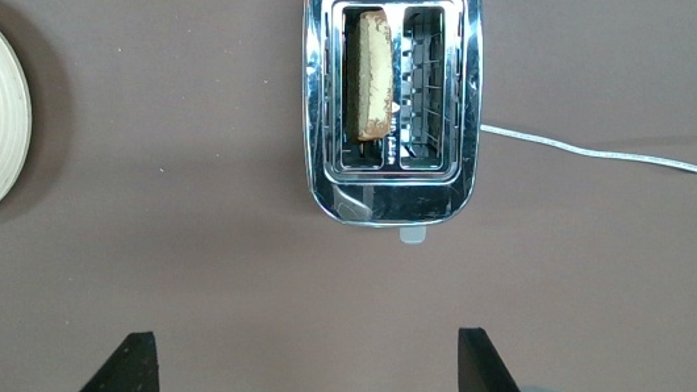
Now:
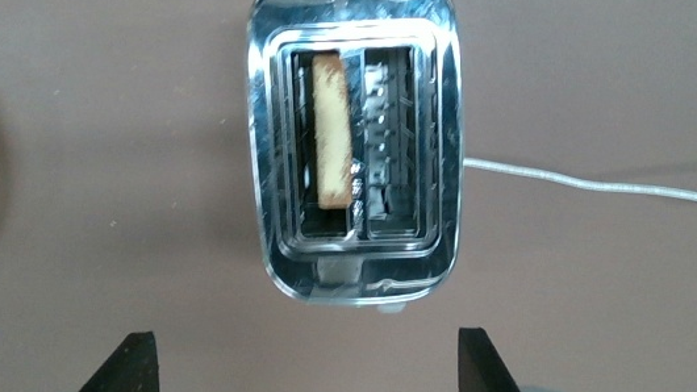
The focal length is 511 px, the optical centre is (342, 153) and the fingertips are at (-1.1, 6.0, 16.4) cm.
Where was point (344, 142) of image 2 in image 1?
[388, 77]
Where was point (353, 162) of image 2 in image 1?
[392, 99]
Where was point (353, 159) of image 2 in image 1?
[392, 96]
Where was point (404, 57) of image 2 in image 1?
[430, 26]
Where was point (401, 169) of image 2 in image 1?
[423, 122]
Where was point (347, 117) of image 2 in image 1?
[391, 58]
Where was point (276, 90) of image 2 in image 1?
[329, 40]
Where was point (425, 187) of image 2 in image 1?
[449, 127]
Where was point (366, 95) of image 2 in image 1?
[401, 52]
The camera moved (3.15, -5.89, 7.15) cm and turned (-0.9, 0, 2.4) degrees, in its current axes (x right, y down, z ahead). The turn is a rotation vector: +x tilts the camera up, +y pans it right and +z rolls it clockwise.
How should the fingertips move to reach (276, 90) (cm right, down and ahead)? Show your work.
In image 1: (329, 40)
Lens distortion: small
Without the rotation = (329, 40) rotated by (0.9, 0, -2.4) degrees = (324, 32)
Shift in y = 32 - 90 = -58 px
Pixels from centre = 32 - 153 = -121 px
Depth = (focal length * move down - pixels from centre * move ahead) / shift = (511 * (-5.89) - (-121) * 7.15) / (-58) = (-3009.79 - (-865.15)) / (-58) = -2144.64 / (-58) = 37.0 cm
Right of the camera = (x - centre x) * depth / focal length = (276 - 342) * 37.0 / 511 = -4.8 cm
Down from the camera = (y - centre y) * depth / focal length = (90 - 153) * 37.0 / 511 = -4.6 cm
Offset = (right, down, depth) - fingertips = (-4.8, -4.6, 37.0) - (-1.1, 6.0, 16.4) = (-3.7, -10.6, 20.6) cm
Between the fingers? no
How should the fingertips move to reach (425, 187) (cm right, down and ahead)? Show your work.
In image 1: (449, 127)
Lens distortion: small
Without the rotation = (449, 127) rotated by (0.9, 0, -2.4) degrees = (448, 114)
Shift in y = 114 - 187 = -73 px
Pixels from centre = 114 - 153 = -39 px
Depth = (focal length * move down - pixels from centre * move ahead) / shift = (511 * (-5.89) - (-39) * 7.15) / (-73) = (-3009.79 - (-278.85)) / (-73) = -2730.94 / (-73) = 37.4 cm
Right of the camera = (x - centre x) * depth / focal length = (425 - 342) * 37.4 / 511 = 6.1 cm
Down from the camera = (y - centre y) * depth / focal length = (187 - 153) * 37.4 / 511 = 2.5 cm
Offset = (right, down, depth) - fingertips = (6.1, 2.5, 37.4) - (-1.1, 6.0, 16.4) = (7.2, -3.5, 21.0) cm
Between the fingers? no
